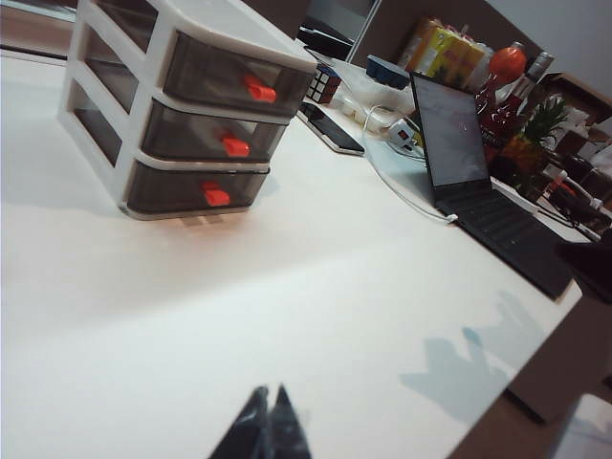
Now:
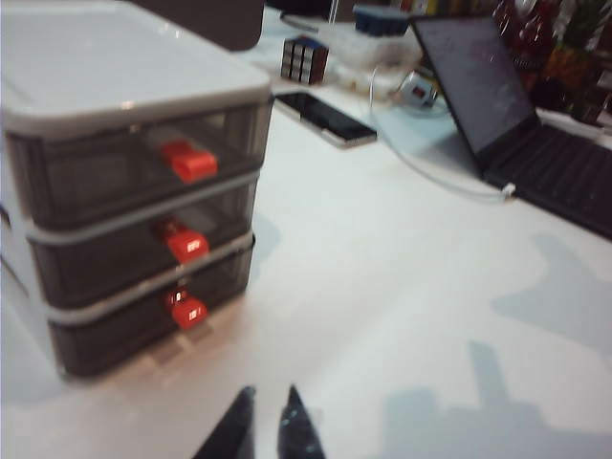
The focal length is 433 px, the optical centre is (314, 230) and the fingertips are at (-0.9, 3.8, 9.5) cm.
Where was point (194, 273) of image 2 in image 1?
[228, 172]
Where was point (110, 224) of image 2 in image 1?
[202, 108]
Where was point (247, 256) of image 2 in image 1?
[260, 180]
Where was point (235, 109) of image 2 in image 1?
[290, 70]
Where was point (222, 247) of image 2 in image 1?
[249, 164]
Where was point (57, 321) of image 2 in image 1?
[140, 161]
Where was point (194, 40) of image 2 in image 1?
[270, 26]
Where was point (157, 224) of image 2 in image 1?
[219, 128]
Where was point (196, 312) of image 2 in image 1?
[223, 198]
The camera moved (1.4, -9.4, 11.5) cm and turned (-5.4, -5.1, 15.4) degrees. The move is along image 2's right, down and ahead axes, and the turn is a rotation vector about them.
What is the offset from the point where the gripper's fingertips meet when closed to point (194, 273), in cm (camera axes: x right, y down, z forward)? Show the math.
In image 1: (228, 172)
Lens distortion: small
Without the rotation = (228, 172) rotated by (5.4, 5.1, -15.4) degrees = (248, 151)
Shift in y = 151 - 273 = -122 px
Pixels from centre = 151 - 230 = -79 px
Depth = (focal length * move down - pixels from centre * move ahead) / shift = (433 * (-9.4) - (-79) * 11.5) / (-122) = (-4070.2 - (-908.5)) / (-122) = -3161.7 / (-122) = 25.9 cm
Right of the camera = (x - centre x) * depth / focal length = (194 - 314) * 25.9 / 433 = -7.2 cm
Down from the camera = (y - centre y) * depth / focal length = (273 - 230) * 25.9 / 433 = 2.6 cm
Offset = (right, down, depth) - fingertips = (-7.2, 2.6, 25.9) - (-0.9, 3.8, 9.5) = (-6.3, -1.2, 16.4) cm
If I closed now, would that point be between the fingertips? no
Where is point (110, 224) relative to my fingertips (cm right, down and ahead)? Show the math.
In image 1: (202, 108)
Lens distortion: small
Without the rotation = (202, 108) rotated by (5.4, 5.1, -15.4) degrees = (206, 96)
Shift in y = 96 - 224 = -128 px
Pixels from centre = 96 - 230 = -134 px
Depth = (focal length * move down - pixels from centre * move ahead) / shift = (433 * (-9.4) - (-134) * 11.5) / (-128) = (-4070.2 - (-1541)) / (-128) = -2529.2 / (-128) = 19.8 cm
Right of the camera = (x - centre x) * depth / focal length = (110 - 314) * 19.8 / 433 = -9.3 cm
Down from the camera = (y - centre y) * depth / focal length = (224 - 230) * 19.8 / 433 = -0.3 cm
Offset = (right, down, depth) - fingertips = (-9.3, -0.3, 19.8) - (-0.9, 3.8, 9.5) = (-8.4, -4.1, 10.3) cm
If I closed now, would that point be between the fingertips? no
